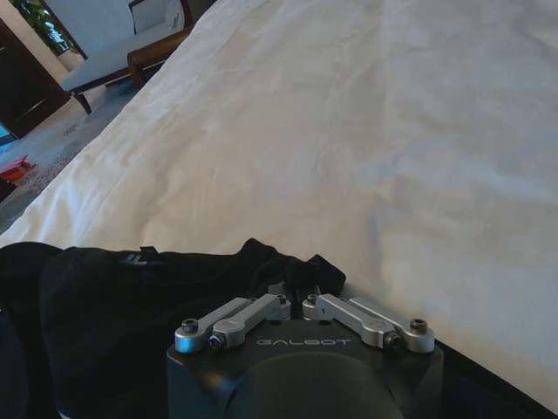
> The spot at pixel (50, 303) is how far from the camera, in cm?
The spot at pixel (50, 303) sits about 27.4 centimeters away.
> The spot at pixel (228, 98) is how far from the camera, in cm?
The spot at pixel (228, 98) sits about 60.7 centimeters away.
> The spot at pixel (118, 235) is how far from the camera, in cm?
The spot at pixel (118, 235) sits about 44.2 centimeters away.
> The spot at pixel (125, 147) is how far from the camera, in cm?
The spot at pixel (125, 147) sits about 63.8 centimeters away.
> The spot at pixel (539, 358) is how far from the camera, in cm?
The spot at pixel (539, 358) sits about 19.0 centimeters away.
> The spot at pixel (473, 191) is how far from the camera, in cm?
The spot at pixel (473, 191) sits about 28.3 centimeters away.
